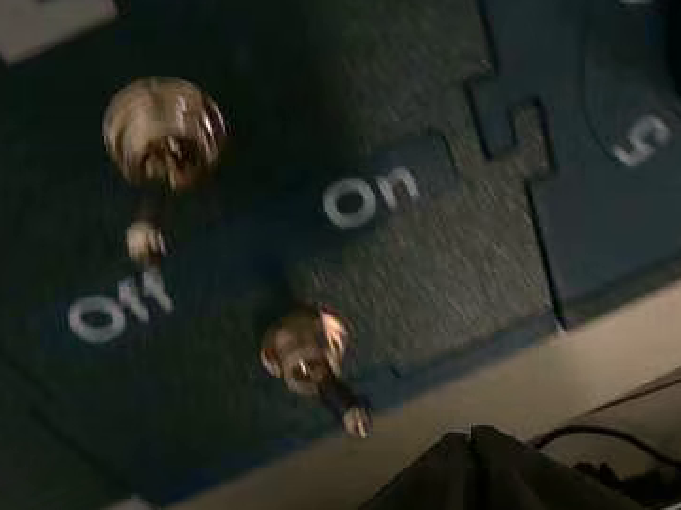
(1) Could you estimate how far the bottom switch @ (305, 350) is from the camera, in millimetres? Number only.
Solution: 154
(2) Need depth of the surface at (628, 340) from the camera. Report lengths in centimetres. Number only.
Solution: 33.5
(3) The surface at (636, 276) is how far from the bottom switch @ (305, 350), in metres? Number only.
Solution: 0.074
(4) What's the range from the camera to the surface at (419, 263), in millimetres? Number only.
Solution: 155
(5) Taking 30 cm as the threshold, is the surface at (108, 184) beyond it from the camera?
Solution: nope
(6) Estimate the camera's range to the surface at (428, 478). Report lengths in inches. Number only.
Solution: 4.4
